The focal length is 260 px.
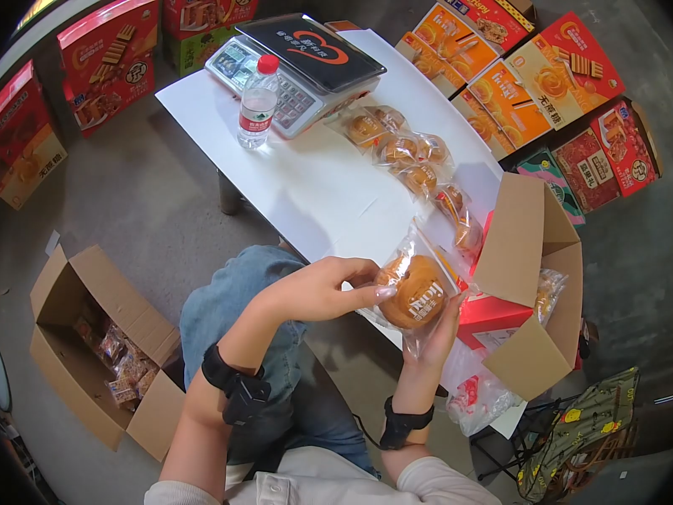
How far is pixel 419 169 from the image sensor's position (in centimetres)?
55.4

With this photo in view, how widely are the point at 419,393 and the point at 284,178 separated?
1.432 feet

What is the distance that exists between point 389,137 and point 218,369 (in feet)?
1.90

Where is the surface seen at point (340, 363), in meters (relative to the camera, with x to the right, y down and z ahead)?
(0.011, 0.399, 0.872)

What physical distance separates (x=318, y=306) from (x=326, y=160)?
385 mm

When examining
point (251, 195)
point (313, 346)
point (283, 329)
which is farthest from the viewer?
point (313, 346)

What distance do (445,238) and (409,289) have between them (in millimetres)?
402

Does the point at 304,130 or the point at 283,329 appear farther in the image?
the point at 304,130

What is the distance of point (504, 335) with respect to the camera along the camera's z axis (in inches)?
16.73

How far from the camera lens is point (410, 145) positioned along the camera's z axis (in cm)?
55.0

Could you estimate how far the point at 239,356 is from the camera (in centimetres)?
23.9

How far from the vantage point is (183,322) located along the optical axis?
293 millimetres

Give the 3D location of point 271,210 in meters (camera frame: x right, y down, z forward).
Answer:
(-0.118, -0.075, 0.455)

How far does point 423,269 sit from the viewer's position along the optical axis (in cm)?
24.2

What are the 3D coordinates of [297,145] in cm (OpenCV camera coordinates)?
(-8.3, -22.7, 51.4)

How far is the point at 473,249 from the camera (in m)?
0.58

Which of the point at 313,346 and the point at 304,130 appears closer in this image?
the point at 304,130

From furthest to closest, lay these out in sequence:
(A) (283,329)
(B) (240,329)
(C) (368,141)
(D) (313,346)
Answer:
1. (D) (313,346)
2. (C) (368,141)
3. (A) (283,329)
4. (B) (240,329)

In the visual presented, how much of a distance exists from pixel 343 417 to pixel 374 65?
0.79 meters

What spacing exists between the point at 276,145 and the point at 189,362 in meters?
0.43

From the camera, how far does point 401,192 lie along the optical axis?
0.58 meters

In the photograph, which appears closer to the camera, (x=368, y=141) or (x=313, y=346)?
(x=368, y=141)

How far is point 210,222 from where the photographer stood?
828mm
